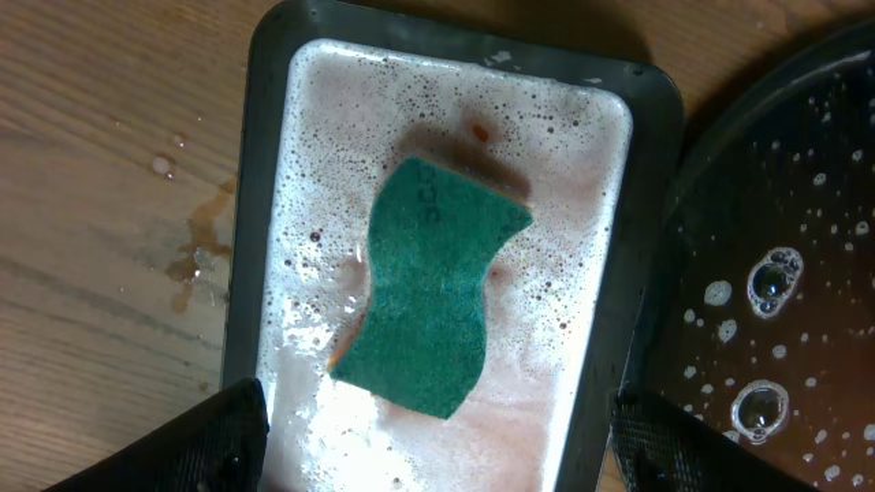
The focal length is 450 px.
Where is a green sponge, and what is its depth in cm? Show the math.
Location: (431, 286)
Edge pixels: (389, 400), (464, 177)
Size in pixels = sqrt((464 - 389)^2 + (400 - 177)^2) = 235 px
Physical size ≈ 11.9 cm
Depth = focal length * physical size / size in pixels = 450 * 11.9 / 235 = 22.8 cm
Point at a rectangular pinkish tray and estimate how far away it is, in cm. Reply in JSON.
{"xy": [257, 205], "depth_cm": 21.0}
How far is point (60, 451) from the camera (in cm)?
23.5
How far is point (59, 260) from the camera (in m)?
0.218
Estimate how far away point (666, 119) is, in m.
0.209
